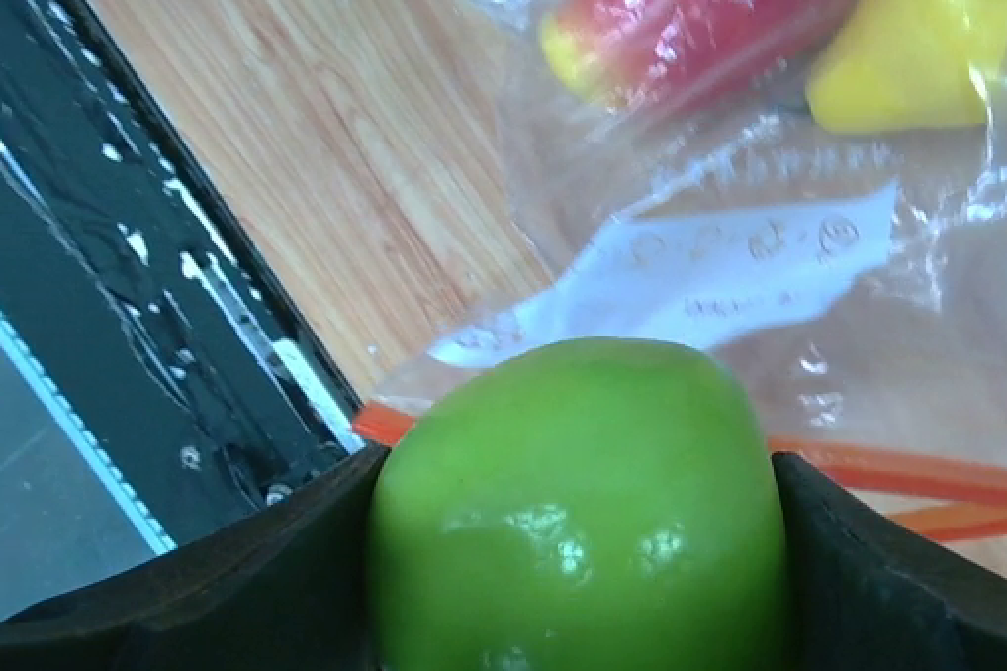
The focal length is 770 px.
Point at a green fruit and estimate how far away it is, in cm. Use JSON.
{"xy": [578, 565], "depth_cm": 10.2}
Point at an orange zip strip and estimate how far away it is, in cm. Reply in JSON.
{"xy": [998, 503], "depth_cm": 19.5}
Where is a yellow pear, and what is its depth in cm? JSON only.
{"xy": [962, 24], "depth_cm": 25.1}
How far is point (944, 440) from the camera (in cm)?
33.7
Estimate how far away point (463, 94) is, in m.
0.332
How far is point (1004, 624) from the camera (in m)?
0.070
